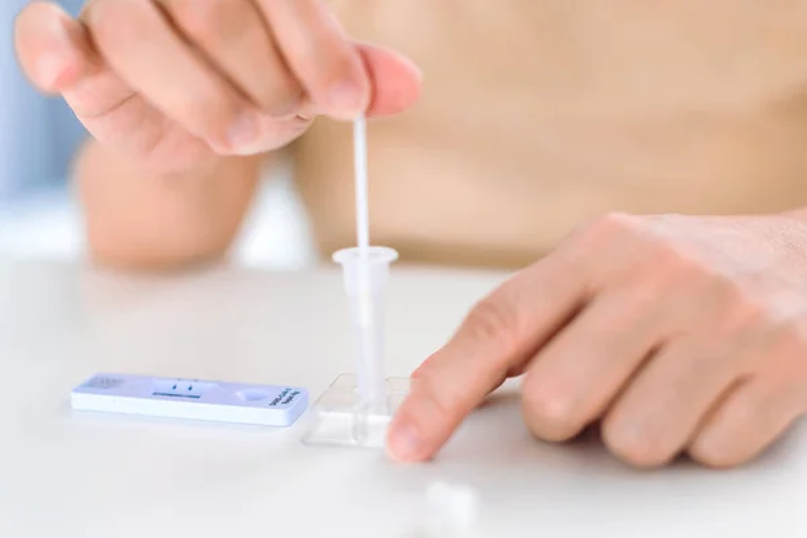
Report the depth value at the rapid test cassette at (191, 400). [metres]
0.387 metres
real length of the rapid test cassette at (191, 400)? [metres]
0.066 metres
